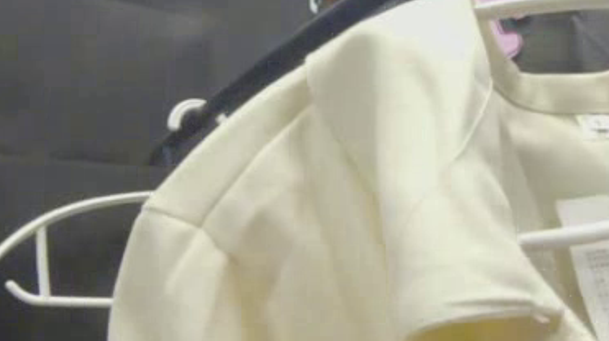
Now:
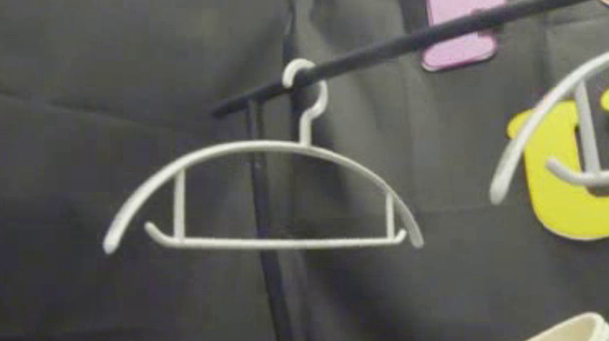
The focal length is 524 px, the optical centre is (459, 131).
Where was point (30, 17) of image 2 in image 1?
[24, 78]
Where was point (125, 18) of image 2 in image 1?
[125, 65]
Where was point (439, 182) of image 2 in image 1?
hidden
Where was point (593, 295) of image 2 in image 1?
out of view
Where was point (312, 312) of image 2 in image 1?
out of view
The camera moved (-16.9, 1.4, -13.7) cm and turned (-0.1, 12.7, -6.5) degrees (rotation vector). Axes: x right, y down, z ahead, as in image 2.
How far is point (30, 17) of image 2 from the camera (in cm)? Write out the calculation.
In image 1: (24, 78)
Lens distortion: too large to triangulate
Depth ~ 64.1 cm
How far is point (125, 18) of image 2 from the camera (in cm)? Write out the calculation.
In image 1: (125, 65)
Lens distortion: too large to triangulate
Depth ~ 86.2 cm
